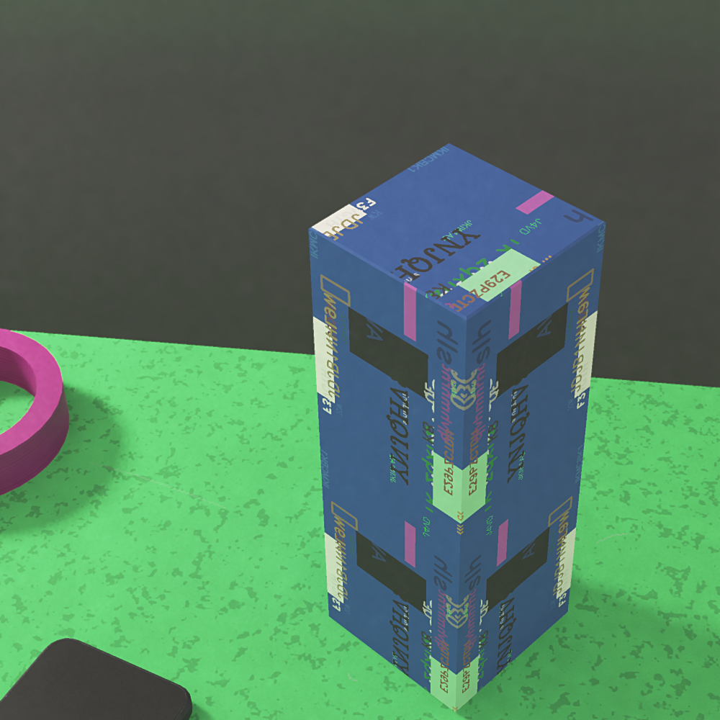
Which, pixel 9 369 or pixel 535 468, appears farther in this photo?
pixel 9 369

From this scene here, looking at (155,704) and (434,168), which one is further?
(155,704)

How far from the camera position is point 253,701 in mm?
650

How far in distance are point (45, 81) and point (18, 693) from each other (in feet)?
1.52

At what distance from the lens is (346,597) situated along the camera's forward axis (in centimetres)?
66.2

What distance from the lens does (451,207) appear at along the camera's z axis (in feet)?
1.82

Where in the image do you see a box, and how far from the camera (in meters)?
[453, 413], 0.540 meters

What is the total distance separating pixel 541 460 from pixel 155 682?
7.26 inches

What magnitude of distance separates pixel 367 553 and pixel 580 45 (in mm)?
404

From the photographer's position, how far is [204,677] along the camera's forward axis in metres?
0.66

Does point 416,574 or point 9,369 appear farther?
point 9,369

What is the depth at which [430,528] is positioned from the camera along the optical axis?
23.11 inches

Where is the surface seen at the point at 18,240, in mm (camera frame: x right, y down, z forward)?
(-229, -80, 1075)

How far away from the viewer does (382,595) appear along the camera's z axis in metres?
0.64

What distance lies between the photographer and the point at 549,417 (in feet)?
1.92

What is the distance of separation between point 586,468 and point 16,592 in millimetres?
265

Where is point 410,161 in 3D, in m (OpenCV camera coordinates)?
(0.031, -0.122, 0.987)

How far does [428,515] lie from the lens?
584mm
